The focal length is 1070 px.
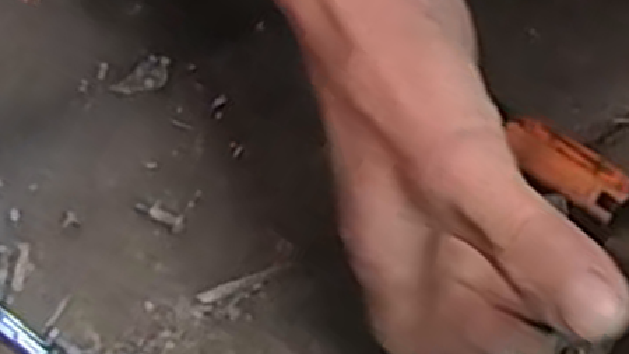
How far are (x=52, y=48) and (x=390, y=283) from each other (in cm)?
24.4

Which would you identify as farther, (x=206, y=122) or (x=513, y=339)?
(x=206, y=122)

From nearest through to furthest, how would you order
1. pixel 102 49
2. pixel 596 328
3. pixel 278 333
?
pixel 596 328, pixel 278 333, pixel 102 49

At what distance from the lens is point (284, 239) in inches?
18.87

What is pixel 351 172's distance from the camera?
0.333 metres

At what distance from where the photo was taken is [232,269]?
0.474 metres

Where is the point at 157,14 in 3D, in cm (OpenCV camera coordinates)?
(-7.8, -8.0, 52.2)

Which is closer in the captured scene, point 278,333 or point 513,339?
point 513,339

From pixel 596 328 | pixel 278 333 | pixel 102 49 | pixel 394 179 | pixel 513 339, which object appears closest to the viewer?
pixel 596 328

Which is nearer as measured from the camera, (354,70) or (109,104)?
(354,70)

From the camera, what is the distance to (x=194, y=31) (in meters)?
0.519

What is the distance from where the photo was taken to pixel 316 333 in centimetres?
46.2

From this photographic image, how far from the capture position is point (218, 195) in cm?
48.7

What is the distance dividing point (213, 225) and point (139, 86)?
0.081m

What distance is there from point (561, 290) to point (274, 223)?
20.2 cm

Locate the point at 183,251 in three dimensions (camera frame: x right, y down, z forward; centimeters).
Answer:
(-5.8, 3.3, 47.5)

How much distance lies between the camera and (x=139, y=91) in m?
0.506

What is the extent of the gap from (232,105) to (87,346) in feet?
0.430

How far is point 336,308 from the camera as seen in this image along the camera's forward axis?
0.466 meters

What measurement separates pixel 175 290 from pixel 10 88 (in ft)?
0.427

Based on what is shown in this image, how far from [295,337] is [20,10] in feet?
0.704

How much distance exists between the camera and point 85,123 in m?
0.500

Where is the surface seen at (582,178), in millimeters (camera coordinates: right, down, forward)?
(112, 0, 456)
